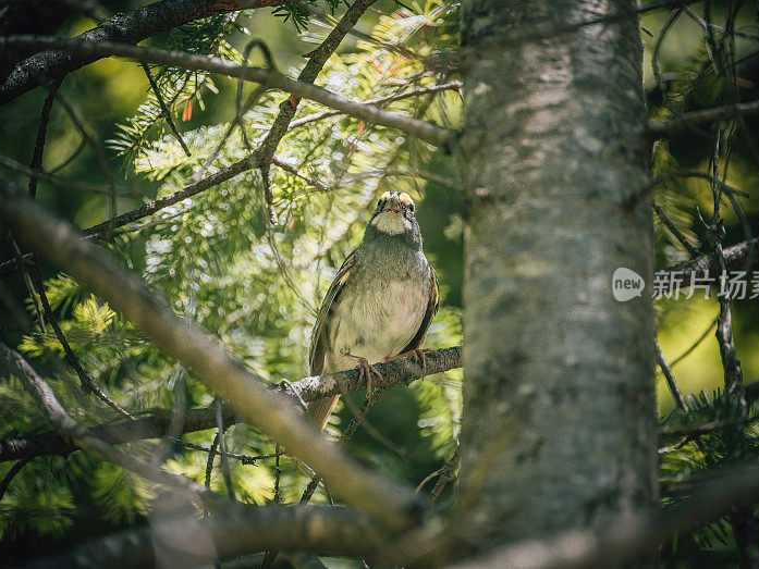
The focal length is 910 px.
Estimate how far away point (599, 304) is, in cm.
45.7
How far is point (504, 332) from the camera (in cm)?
46.1
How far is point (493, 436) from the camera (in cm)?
45.2
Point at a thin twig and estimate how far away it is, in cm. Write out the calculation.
Location: (163, 107)
Opposite edges: (142, 61), (187, 156)
Size in the image = √((187 − 142)² + (156 − 61)²) = 105 px
Physical size ≈ 6.2 cm
Depth = focal length × physical size / size in the image = 910 × 6.2 / 105 = 53.7 cm
